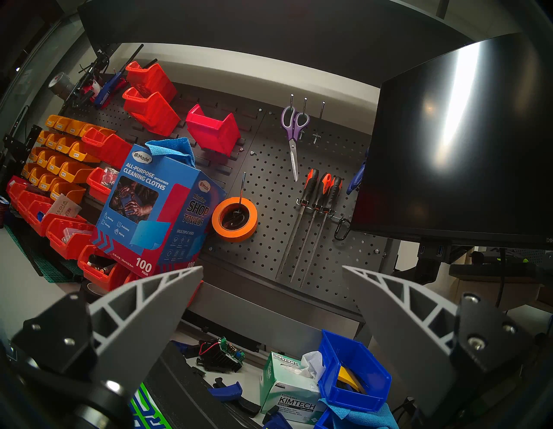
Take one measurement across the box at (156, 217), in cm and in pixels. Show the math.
Real size ≈ 23.5 cm
Edges: (132, 271), (181, 162)
Size in pixels = √((181 − 132)² + (271 − 162)²) = 120 px
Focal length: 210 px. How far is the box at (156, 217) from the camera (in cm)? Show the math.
Distance from the camera = focal length × real size ÷ size in pixels = 210 × 23.5 ÷ 120 = 41.1 cm
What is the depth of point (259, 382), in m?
0.434
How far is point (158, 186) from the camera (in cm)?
40.4
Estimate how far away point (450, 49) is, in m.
0.389
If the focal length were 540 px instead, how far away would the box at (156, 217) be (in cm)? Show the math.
Distance from the camera = focal length × real size ÷ size in pixels = 540 × 23.5 ÷ 120 = 105.8 cm
